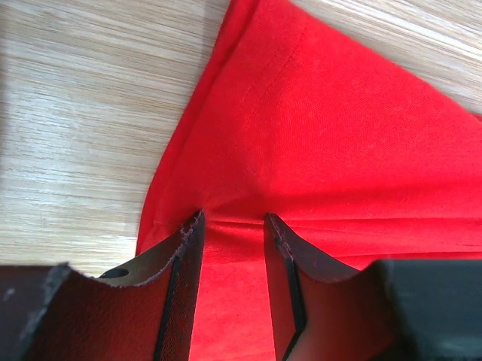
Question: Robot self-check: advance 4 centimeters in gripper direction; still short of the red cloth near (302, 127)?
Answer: No.

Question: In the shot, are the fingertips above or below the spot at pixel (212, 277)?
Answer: Above.

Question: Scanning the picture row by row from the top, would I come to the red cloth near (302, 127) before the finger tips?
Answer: Yes.

